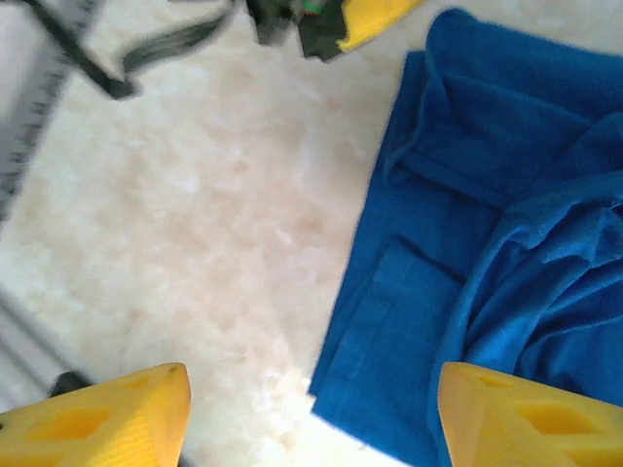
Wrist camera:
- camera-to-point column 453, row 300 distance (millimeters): 224
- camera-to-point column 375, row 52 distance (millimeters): 255
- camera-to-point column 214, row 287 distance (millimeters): 282
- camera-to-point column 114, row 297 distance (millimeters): 313
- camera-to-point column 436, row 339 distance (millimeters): 223
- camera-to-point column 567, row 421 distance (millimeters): 70
